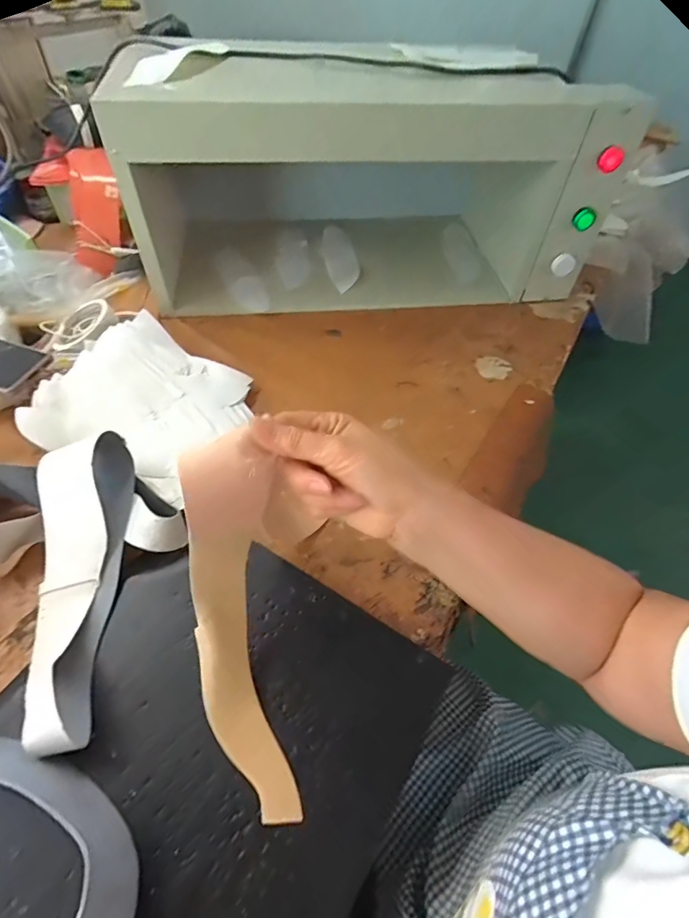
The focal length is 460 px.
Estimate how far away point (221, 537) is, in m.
0.30
